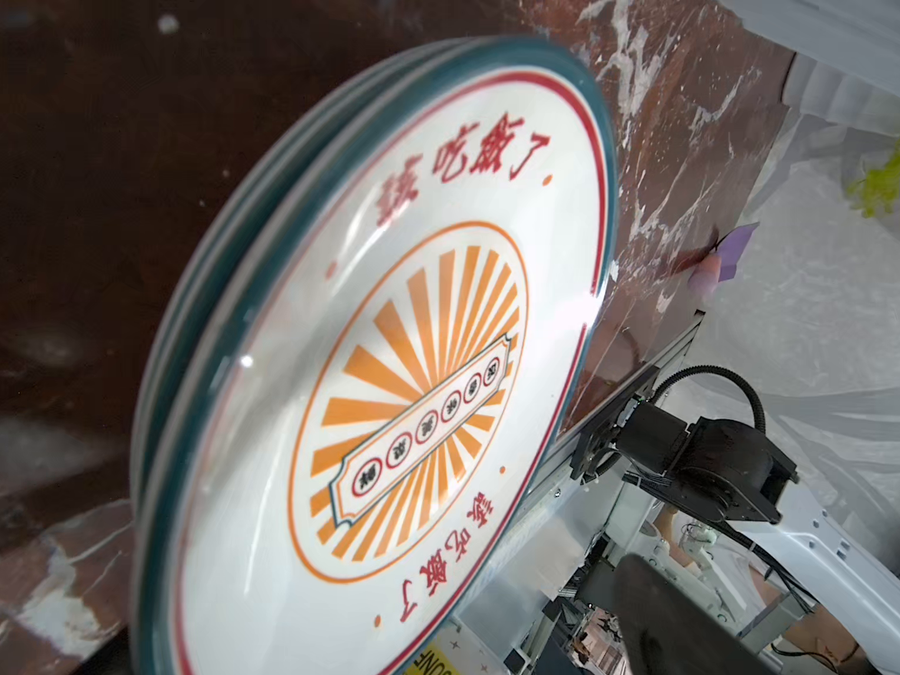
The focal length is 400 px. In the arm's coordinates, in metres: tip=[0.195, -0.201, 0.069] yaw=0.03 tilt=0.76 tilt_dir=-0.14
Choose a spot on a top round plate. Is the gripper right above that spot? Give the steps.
Top round plate: pixel (373, 396)
Spot straight below the gripper: (336, 490)
Error right in the picture: about 0.016 m
Error up in the picture: about 0.023 m
Picture right, in the arm's axes = (cos(yaw), sin(yaw)) = (cos(0.03), sin(0.03)) = (1.000, 0.030)
Picture up, in the arm's axes = (-sin(yaw), cos(yaw)) = (-0.030, 1.000)
Move = error right * picture right + error up * picture up = 0.016 * (1.000, 0.030) + 0.023 * (-0.030, 1.000) = (0.015, 0.023) m
New position = tip + move = (0.195, -0.201) + (0.015, 0.023) = (0.210, -0.178) m
Distance to move = sqrt(0.015^2 + 0.023^2) = 0.027 m
Lined up (within 0.02 m)? 0.027 >= 0.02, so no
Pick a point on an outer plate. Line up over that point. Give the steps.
Outer plate: pixel (244, 214)
Spot straight below the gripper: (336, 490)
Error right in the picture: about -0.012 m
Error up in the picture: about 0.076 m
Picture right, in the arm's axes = (cos(yaw), sin(yaw)) = (cos(0.03), sin(0.03)) = (1.000, 0.030)
Picture up, in the arm's axes = (-sin(yaw), cos(yaw)) = (-0.030, 1.000)
Move = error right * picture right + error up * picture up = -0.012 * (1.000, 0.030) + 0.076 * (-0.030, 1.000) = (-0.014, 0.076) m
New position = tip + move = (0.195, -0.201) + (-0.014, 0.076) = (0.181, -0.125) m
Distance to move = sqrt((-0.014)^2 + 0.076^2) = 0.077 m
Lined up before the move (within 0.02 m)? 0.077 >= 0.02, so no
